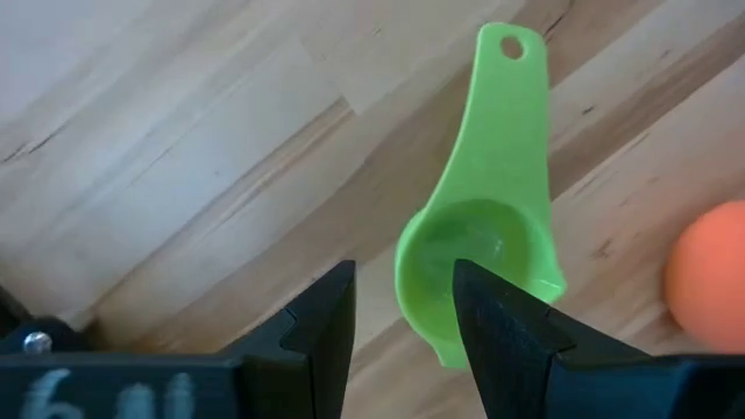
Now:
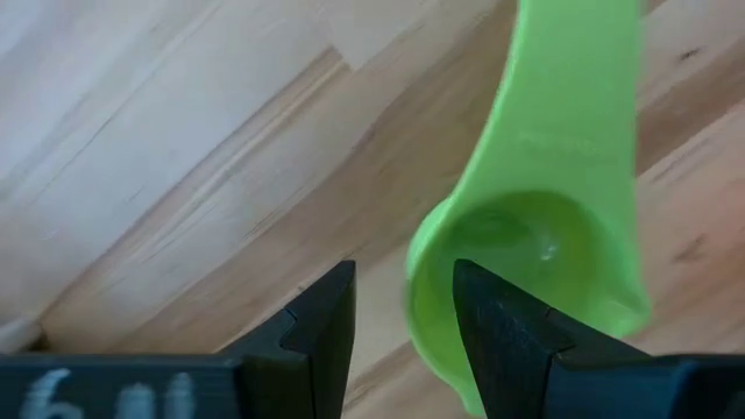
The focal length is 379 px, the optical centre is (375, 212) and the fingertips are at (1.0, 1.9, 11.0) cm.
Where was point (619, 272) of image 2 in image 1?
[545, 259]
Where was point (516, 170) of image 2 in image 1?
[470, 185]
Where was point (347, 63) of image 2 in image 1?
[353, 109]
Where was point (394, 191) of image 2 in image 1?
[384, 204]
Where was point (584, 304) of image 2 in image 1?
[525, 283]
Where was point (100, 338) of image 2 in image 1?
[146, 319]
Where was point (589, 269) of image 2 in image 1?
[525, 257]
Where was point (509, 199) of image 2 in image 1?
[468, 206]
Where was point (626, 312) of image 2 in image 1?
[552, 287]
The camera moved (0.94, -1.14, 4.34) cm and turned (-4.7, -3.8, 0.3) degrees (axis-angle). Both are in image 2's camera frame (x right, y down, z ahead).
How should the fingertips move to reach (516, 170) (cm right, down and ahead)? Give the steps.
Same point in image 1: (470, 185)
Lens distortion: small
With the camera's turn undone = (470, 185) rotated by (4.7, 3.8, -0.3) degrees = (498, 152)
Shift in x = 498 - 516 = -18 px
Pixels from centre = 498 - 375 = 123 px
Depth = (focal length * move right - pixels from centre * move ahead) / shift = (379 * 0.94 - 123 * 4.34) / (-18) = (356.26 - 533.82) / (-18) = -177.56 / (-18) = 9.9 cm
Right of the camera = (x - centre x) * depth / focal length = (516 - 375) * 9.9 / 379 = 3.7 cm
Down from the camera = (y - centre y) * depth / focal length = (170 - 212) * 9.9 / 379 = -1.1 cm
Offset = (right, down, depth) - fingertips = (3.7, -1.1, 9.9) - (1.0, 1.9, 11.0) = (2.7, -3.0, -1.1) cm
Is that point where the fingertips would close? no
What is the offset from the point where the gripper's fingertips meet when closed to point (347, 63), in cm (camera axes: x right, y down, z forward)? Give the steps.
Same point in image 1: (353, 109)
Lens distortion: small
With the camera's turn undone = (353, 109) rotated by (4.7, 3.8, -0.3) degrees = (377, 75)
Shift in x = 377 - 347 = 30 px
Pixels from centre = 377 - 375 = 2 px
Depth = (focal length * move right - pixels from centre * move ahead) / shift = (379 * 0.94 - 2 * 4.34) / 30 = (356.26 - 8.68) / 30 = 347.58 / 30 = 11.6 cm
Right of the camera = (x - centre x) * depth / focal length = (347 - 375) * 11.6 / 379 = -0.9 cm
Down from the camera = (y - centre y) * depth / focal length = (63 - 212) * 11.6 / 379 = -4.6 cm
Offset = (right, down, depth) - fingertips = (-0.9, -4.6, 11.6) - (1.0, 1.9, 11.0) = (-1.9, -6.5, 0.6) cm
Is that point where the fingertips would close? no
